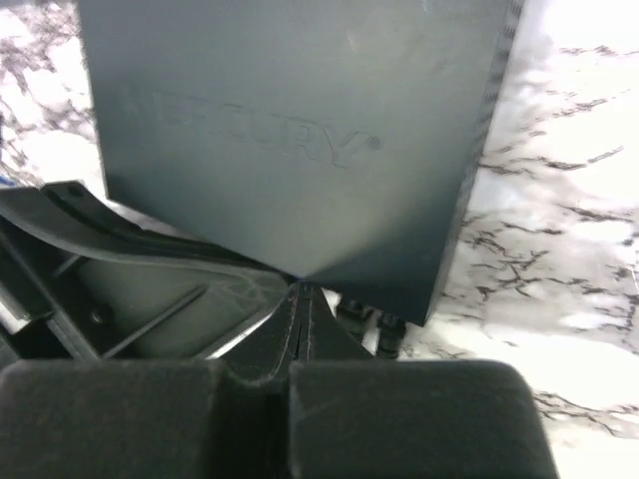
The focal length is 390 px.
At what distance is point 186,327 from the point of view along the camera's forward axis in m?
0.162

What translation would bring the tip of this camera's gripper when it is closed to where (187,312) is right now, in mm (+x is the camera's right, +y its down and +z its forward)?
(-49, 10, 12)

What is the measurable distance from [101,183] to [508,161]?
0.717ft

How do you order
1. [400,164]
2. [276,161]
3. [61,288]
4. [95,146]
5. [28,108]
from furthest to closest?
[28,108], [95,146], [61,288], [276,161], [400,164]

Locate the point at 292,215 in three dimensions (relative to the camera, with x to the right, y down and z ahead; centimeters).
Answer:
(-1.0, -0.9, 13.1)

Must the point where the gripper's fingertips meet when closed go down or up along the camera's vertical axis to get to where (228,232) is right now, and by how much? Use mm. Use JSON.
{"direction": "up", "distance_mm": 23}

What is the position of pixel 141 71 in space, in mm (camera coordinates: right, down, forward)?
(-66, -62, 141)

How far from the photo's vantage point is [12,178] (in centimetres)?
28.7

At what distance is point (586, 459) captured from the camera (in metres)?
0.138

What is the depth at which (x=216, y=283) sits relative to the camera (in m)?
0.158

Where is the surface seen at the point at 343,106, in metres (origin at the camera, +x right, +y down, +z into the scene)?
(0.006, -0.037, 0.107)

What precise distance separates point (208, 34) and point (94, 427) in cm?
12.1

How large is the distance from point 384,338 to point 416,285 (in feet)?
0.143

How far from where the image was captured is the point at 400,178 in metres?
0.106

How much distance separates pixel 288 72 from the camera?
111mm

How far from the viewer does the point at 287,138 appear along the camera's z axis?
12.0 cm

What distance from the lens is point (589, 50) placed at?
9.7 cm

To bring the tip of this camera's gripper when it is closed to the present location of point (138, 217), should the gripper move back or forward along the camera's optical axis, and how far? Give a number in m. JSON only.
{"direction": "forward", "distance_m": 0.063}

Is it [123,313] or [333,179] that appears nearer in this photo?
[333,179]

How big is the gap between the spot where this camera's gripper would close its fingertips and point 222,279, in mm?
35

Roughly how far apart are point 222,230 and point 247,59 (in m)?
0.064

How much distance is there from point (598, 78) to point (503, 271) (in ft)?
0.199

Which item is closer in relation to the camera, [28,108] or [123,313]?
[123,313]

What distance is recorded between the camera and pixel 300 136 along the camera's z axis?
0.386 ft

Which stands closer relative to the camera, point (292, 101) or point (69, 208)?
point (292, 101)

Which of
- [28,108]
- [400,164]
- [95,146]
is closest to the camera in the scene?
[400,164]

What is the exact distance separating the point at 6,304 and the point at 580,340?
0.198 m
